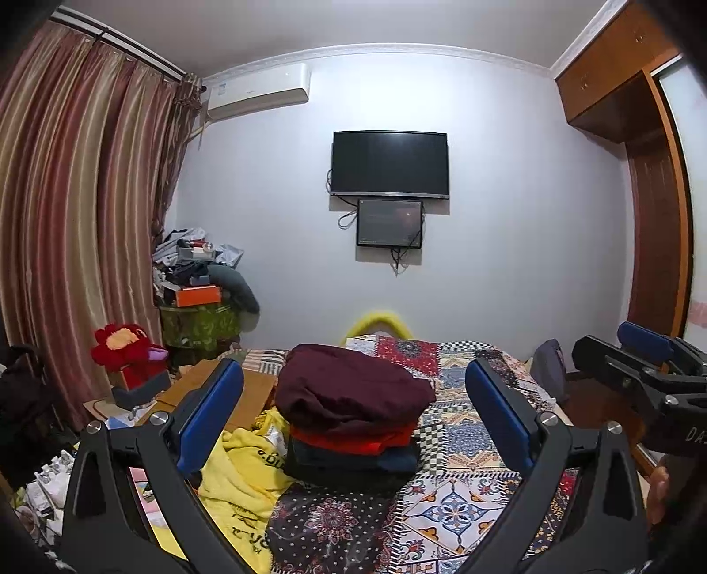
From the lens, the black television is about 1.54 meters away.
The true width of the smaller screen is 0.39 meters.
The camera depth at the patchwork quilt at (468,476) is 0.39 meters.
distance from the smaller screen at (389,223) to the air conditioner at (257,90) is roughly 1.39 meters
